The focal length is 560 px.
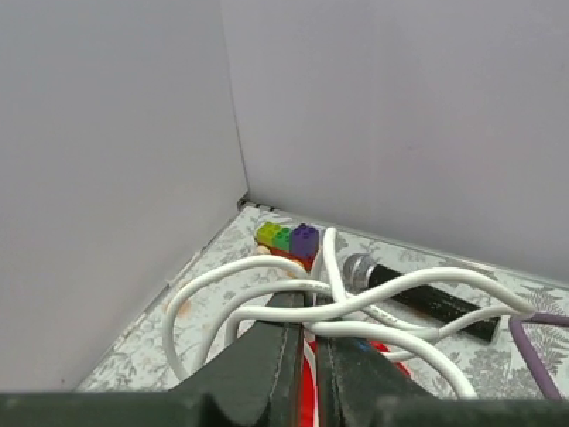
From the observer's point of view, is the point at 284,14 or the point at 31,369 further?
the point at 284,14

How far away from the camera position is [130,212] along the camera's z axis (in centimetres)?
76.1

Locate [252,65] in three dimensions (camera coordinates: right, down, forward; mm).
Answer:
(-49, -227, 866)

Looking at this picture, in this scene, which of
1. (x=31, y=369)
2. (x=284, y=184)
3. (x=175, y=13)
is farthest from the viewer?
(x=284, y=184)

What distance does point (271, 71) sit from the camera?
0.855m

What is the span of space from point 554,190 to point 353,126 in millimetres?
302

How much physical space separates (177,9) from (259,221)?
1.204 ft

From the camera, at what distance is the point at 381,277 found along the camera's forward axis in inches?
30.65

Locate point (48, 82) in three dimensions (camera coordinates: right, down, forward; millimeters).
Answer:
(-250, -138, 605)

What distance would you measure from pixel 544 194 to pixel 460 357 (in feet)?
0.856

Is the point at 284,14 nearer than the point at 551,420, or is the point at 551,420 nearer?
the point at 551,420

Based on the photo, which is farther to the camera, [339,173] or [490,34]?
[339,173]

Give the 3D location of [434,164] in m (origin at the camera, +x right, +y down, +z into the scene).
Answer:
(0.223, -0.072, 0.818)

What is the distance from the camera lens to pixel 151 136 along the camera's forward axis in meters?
0.768

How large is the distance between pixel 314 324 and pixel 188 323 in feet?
2.305

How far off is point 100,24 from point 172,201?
10.94 inches

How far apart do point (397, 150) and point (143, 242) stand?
1.300 ft

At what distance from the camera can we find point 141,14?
0.701 metres

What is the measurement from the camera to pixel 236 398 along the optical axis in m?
0.075

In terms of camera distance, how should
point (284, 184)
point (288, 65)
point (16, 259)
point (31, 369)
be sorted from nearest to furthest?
point (16, 259)
point (31, 369)
point (288, 65)
point (284, 184)

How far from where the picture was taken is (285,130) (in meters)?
0.911

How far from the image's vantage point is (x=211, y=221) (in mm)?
941

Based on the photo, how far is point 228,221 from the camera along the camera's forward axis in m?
0.989
